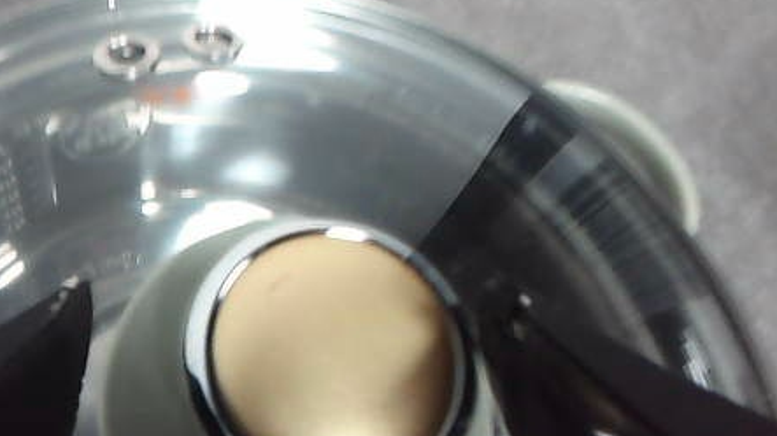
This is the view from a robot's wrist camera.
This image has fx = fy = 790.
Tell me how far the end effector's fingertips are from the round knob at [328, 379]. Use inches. Something like 0.7 in.
